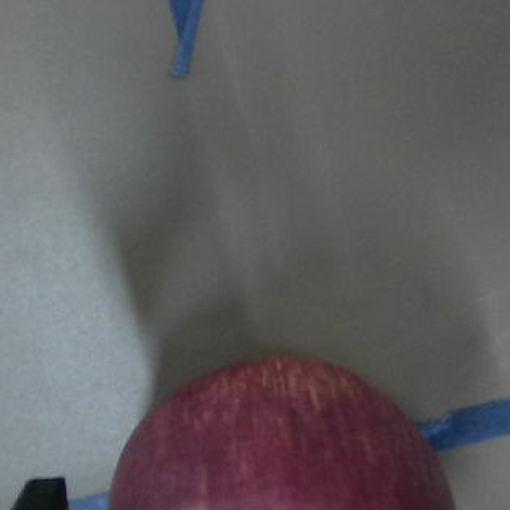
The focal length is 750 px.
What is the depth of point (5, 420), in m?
0.18
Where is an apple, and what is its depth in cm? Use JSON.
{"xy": [285, 496], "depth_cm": 12.7}
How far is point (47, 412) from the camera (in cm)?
18.4
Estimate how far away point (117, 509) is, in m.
0.14
